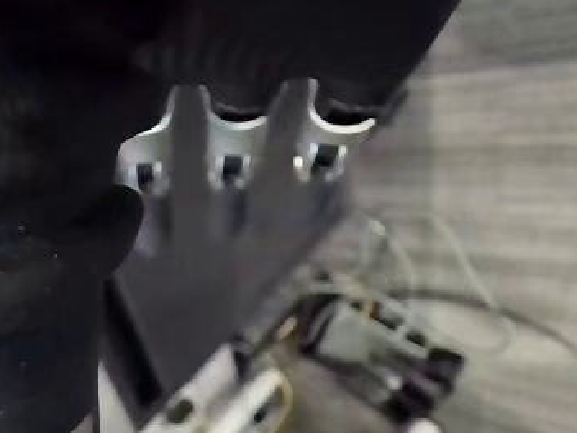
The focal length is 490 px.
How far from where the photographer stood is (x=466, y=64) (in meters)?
0.707

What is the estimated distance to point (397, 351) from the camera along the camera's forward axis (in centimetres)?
96.4

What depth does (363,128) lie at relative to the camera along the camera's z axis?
146 millimetres

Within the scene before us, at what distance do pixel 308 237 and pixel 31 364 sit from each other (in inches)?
21.51

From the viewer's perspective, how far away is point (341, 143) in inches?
5.96

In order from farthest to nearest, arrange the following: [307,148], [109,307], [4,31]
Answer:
1. [109,307]
2. [307,148]
3. [4,31]

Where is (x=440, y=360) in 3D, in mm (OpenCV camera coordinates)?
(274, 265, 944)

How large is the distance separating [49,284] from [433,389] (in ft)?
3.331

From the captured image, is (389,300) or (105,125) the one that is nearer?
(105,125)

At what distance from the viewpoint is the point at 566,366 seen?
0.866 m

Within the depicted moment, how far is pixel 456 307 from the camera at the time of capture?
90.3 centimetres

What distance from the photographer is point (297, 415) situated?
51.18 inches

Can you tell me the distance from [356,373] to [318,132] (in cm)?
96.3

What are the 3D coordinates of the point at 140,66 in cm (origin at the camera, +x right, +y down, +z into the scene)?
(-1.9, -1.9, 6.3)

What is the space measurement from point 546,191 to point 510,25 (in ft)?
0.717

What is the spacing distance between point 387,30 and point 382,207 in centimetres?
80.0

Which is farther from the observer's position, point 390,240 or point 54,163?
point 390,240

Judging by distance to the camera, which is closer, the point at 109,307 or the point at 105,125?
the point at 105,125

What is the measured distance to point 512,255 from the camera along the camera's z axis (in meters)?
0.811

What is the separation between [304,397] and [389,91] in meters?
1.237

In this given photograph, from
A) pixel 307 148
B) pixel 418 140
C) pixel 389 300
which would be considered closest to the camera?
pixel 307 148

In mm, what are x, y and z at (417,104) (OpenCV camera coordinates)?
(170, -149, 760)

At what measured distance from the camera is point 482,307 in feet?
2.889
